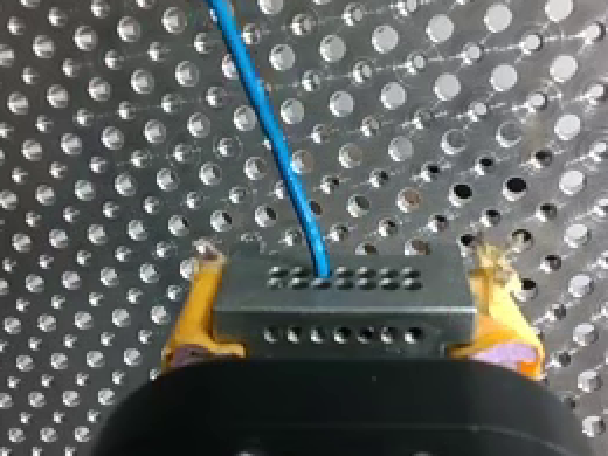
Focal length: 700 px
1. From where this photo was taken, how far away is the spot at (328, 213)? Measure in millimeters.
281
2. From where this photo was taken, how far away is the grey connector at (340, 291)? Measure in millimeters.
117
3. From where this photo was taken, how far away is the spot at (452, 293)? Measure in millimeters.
115
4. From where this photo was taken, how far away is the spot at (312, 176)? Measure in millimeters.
279
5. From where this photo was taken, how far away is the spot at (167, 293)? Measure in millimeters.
316
